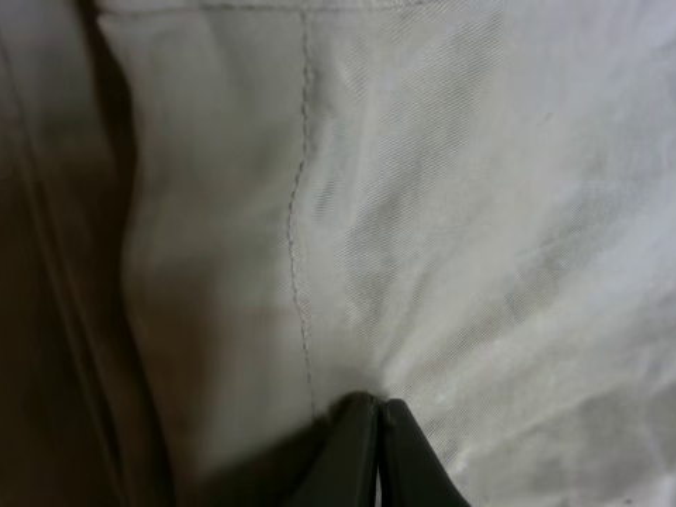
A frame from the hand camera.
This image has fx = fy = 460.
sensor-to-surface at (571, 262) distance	0.117 m
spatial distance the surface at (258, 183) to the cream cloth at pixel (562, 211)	0.079 m
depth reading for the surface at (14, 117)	0.079 m
